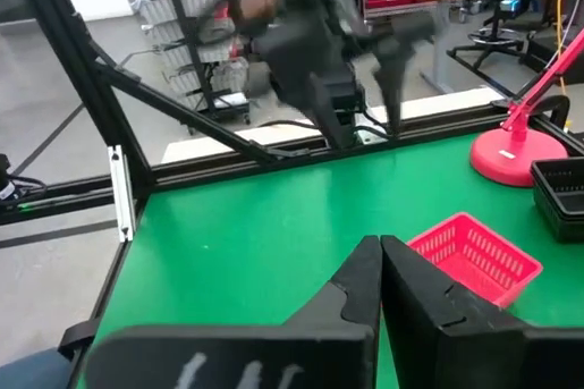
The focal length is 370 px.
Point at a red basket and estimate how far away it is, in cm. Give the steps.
Location: (483, 262)
Opposite edges: (434, 228), (523, 288)
Span in pixels = √((523 − 434)² + (288 − 228)²) = 107 px
Physical span ≈ 11.2 cm
Depth = focal length × physical span ÷ span in pixels = 370 × 11.2 ÷ 107 = 38.7 cm
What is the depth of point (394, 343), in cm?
8.7
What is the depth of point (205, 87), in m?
2.31
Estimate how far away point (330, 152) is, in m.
0.65
